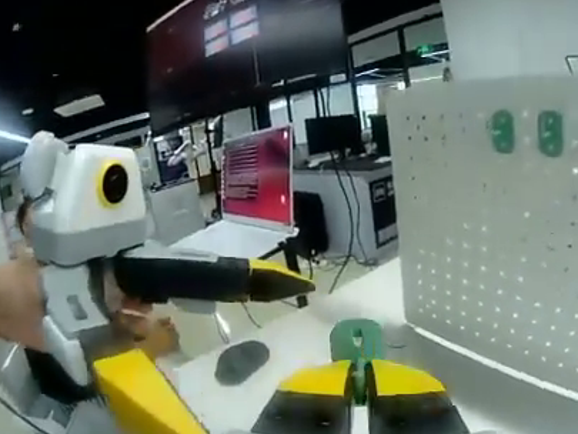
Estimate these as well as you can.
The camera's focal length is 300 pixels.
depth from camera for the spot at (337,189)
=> That's 254.9 cm.
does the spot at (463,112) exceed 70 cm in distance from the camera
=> no
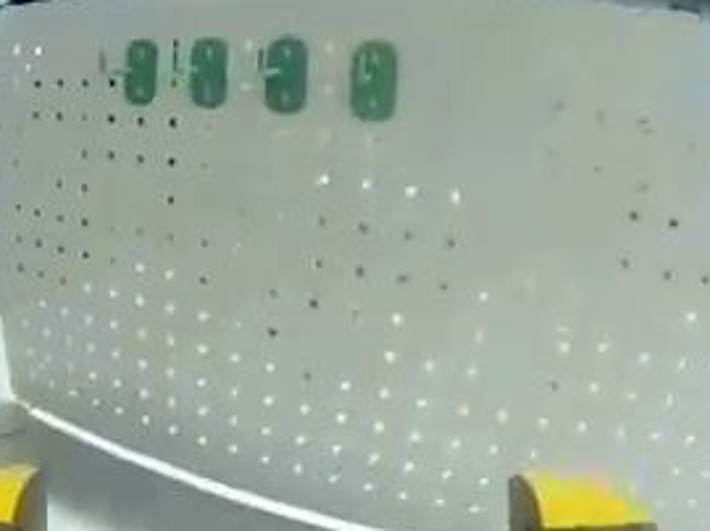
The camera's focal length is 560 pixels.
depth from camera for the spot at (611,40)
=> That's 25.5 cm.
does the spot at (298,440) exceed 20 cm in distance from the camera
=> yes
